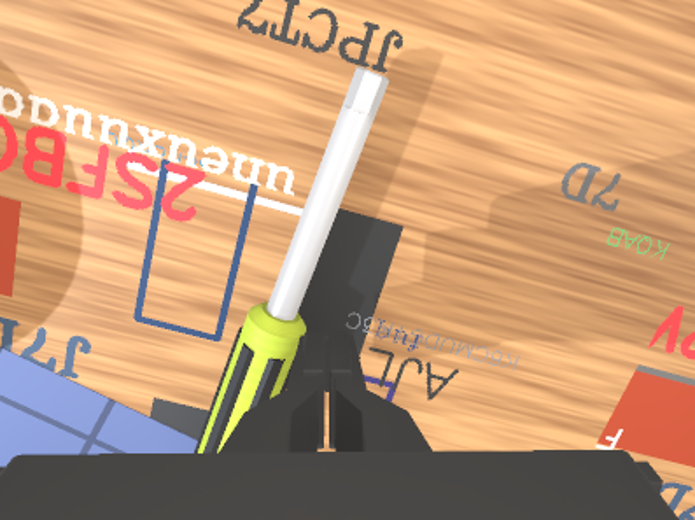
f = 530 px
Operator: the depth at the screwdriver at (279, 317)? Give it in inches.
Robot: Roughly 5.8 inches from the viewpoint.
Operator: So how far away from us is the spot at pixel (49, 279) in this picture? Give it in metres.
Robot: Approximately 0.158 metres.
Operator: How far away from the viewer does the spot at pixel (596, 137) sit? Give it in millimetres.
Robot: Depth: 144 millimetres.
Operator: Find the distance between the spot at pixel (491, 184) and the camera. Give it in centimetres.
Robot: About 14.8 centimetres.
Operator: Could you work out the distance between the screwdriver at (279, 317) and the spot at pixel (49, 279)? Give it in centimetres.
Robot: My estimate is 7.2 centimetres.
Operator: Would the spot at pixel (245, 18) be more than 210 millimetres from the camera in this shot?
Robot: No
